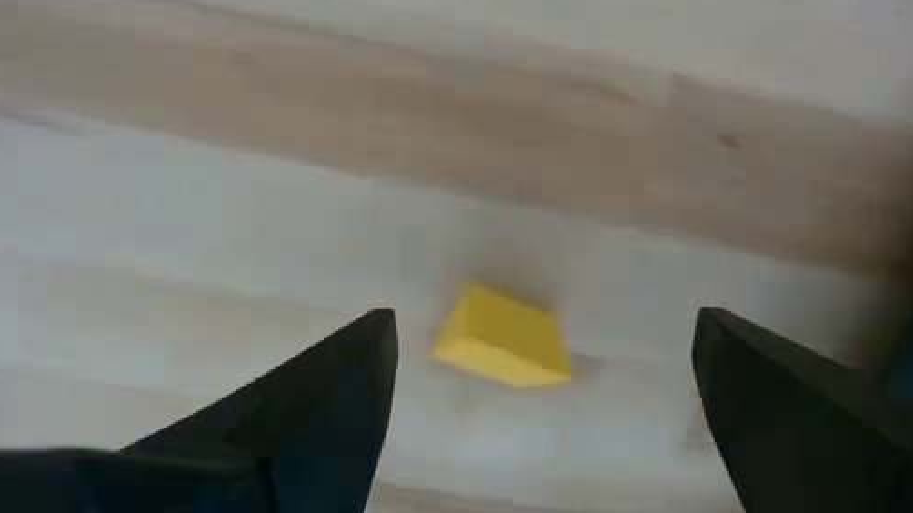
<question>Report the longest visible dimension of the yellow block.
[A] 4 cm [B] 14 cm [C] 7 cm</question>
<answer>A</answer>
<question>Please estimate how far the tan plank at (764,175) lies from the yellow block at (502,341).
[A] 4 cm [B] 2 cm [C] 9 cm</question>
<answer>C</answer>
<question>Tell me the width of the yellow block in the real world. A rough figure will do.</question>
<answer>2 cm.</answer>
